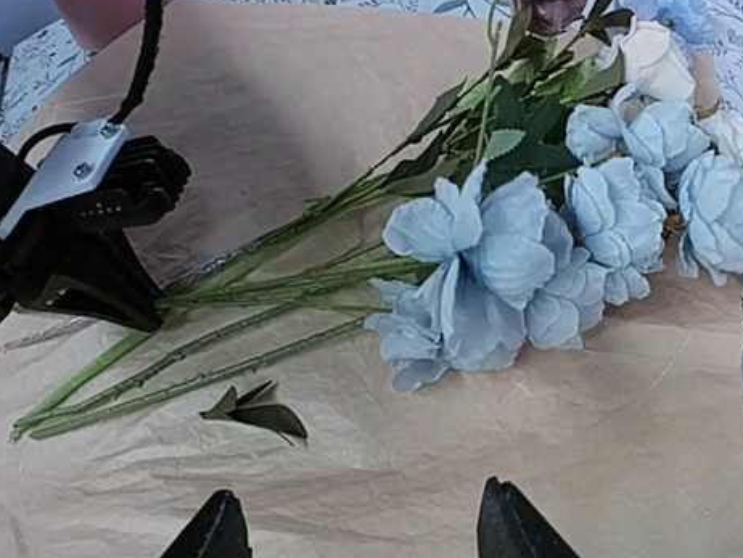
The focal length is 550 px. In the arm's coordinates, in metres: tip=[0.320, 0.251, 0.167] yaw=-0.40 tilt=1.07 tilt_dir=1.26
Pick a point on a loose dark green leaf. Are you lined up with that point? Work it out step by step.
Loose dark green leaf: at (256, 410)
Spot straight below the gripper: (414, 542)
Error right in the picture ~ -0.080 m
Error up in the picture ~ 0.071 m
Picture right, in the arm's axes = (cos(yaw), sin(yaw)) = (cos(-0.40), sin(-0.40)) = (0.921, -0.389)
Picture up, in the arm's axes = (-sin(yaw), cos(yaw)) = (0.389, 0.921)
Move = error right * picture right + error up * picture up = -0.080 * (0.921, -0.389) + 0.071 * (0.389, 0.921) = (-0.046, 0.097) m
New position = tip + move = (0.320, 0.251) + (-0.046, 0.097) = (0.274, 0.348) m
Length of the move = sqrt((-0.046)**2 + 0.097**2) = 0.107 m
Lined up (within 0.02 m)? 0.107 >= 0.02, so no
